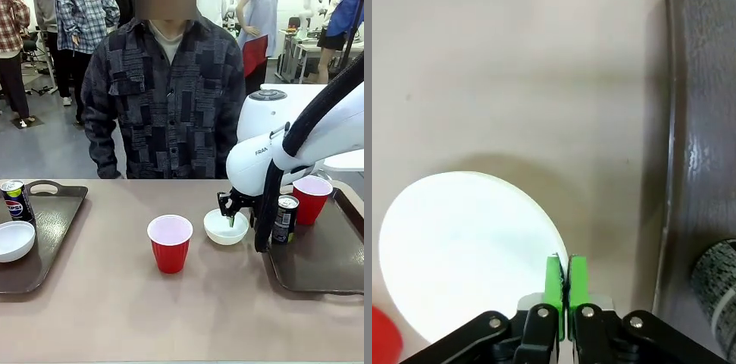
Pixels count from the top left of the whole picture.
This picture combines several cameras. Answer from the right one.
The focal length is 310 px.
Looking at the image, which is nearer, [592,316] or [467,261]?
[592,316]

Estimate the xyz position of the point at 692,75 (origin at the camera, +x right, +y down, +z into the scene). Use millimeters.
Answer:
(83, -64, 169)

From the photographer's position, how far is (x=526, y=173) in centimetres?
19.0

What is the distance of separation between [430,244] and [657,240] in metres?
0.146

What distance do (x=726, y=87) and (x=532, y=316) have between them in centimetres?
16.9

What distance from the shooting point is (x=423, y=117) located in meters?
0.187

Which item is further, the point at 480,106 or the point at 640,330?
the point at 480,106

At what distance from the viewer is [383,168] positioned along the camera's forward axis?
0.196 m

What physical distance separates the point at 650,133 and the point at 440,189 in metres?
0.127

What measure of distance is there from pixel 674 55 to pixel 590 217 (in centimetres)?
11.2

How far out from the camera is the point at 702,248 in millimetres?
190

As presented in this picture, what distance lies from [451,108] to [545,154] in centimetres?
6.6

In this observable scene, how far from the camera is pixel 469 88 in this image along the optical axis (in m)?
0.181

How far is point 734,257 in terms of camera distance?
0.157 meters

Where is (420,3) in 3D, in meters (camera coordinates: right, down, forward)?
(-0.089, -0.118, 0.171)

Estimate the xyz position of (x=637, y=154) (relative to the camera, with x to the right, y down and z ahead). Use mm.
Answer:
(50, -17, 183)

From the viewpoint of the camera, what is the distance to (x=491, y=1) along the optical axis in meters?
0.169

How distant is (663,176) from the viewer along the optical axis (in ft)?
0.606

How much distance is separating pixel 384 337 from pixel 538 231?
164 mm

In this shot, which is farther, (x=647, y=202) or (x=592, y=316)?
(x=647, y=202)

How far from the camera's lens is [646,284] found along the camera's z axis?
0.659ft
